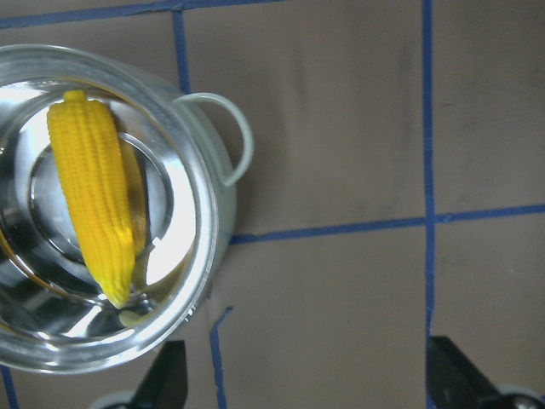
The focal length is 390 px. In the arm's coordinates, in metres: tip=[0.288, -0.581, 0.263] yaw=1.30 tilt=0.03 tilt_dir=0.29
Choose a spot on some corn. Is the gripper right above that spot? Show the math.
Corn: at (80, 123)
Where the gripper would land: (282, 230)
Gap right in the image ≈ -0.157 m
Gap up in the image ≈ 0.106 m
Image right, in the arm's axes = (cos(yaw), sin(yaw)) = (cos(1.30), sin(1.30)) = (0.267, 0.964)
Image up, in the arm's axes = (-sin(yaw), cos(yaw)) = (-0.964, 0.267)
Move = gap right * image right + gap up * image up = -0.157 * (0.267, 0.964) + 0.106 * (-0.964, 0.267) = (-0.144, -0.123) m
New position = tip + move = (0.288, -0.581) + (-0.144, -0.123) = (0.144, -0.704) m
Distance to move = sqrt((-0.144)^2 + (-0.123)^2) = 0.189 m
Lined up (within 0.02 m)? 0.189 >= 0.02, so no
